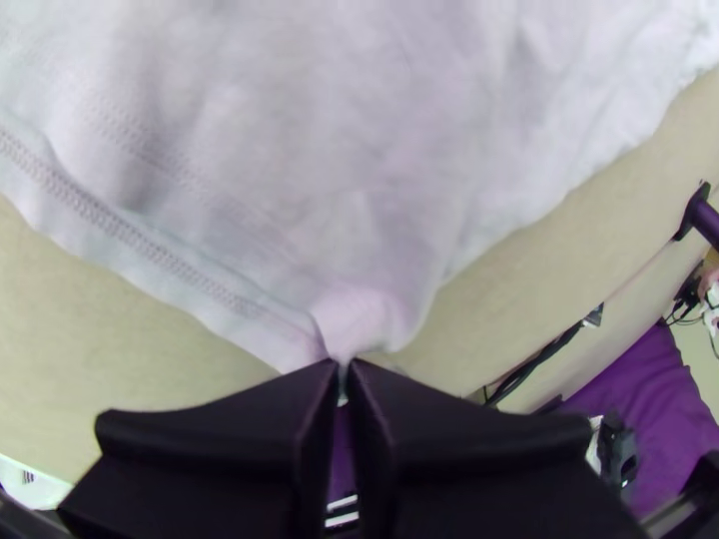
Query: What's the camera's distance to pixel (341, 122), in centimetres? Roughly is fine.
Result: 8 centimetres
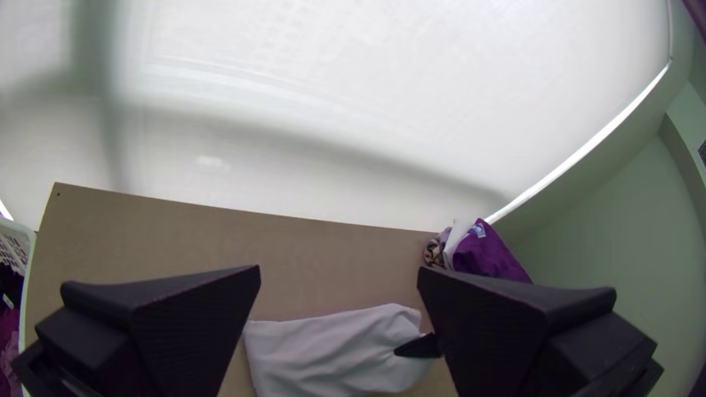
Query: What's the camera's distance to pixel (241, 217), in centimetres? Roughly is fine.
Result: 48 centimetres
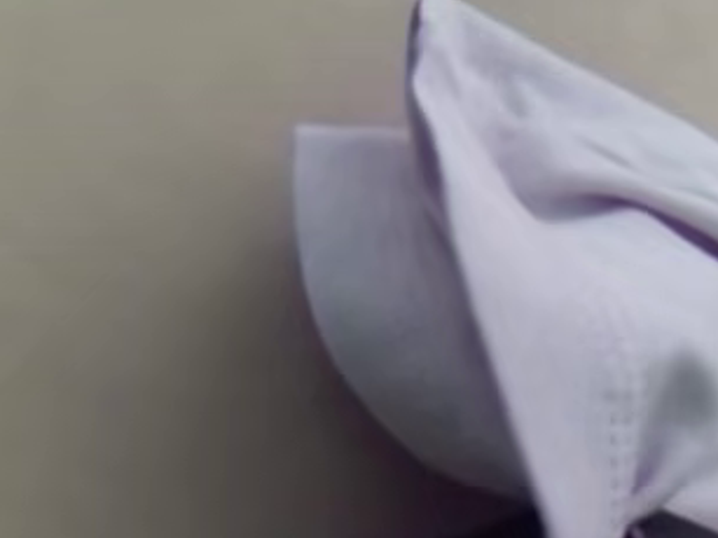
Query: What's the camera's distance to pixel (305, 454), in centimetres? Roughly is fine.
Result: 15 centimetres
